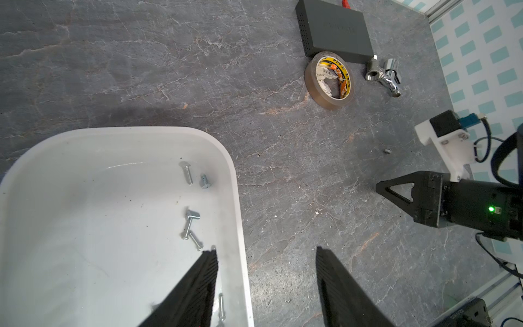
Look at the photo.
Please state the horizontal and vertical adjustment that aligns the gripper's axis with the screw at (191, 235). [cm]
8.3 cm left and 8.0 cm down
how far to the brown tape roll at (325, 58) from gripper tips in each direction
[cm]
11.3 cm right, 9.1 cm up and 31.2 cm forward
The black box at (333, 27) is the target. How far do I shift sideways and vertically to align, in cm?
13.2 cm right and 14.0 cm up
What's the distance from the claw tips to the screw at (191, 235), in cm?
roughly 14.5 cm
